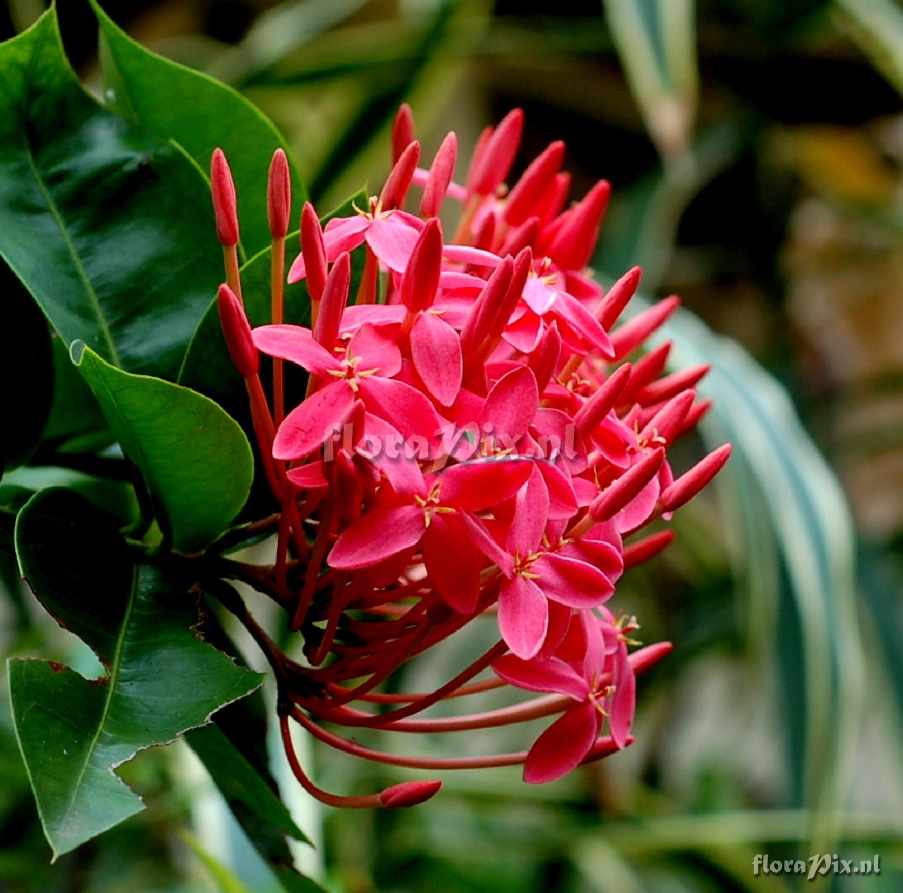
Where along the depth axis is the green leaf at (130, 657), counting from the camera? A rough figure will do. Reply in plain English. 245 mm.
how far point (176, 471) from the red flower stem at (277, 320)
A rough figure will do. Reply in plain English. It comes to 30 mm.
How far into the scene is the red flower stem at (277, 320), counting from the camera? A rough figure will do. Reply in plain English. Around 255 mm.
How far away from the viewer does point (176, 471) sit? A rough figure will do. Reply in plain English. 248 mm or so.
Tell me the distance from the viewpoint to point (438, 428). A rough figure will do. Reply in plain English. About 239 mm.
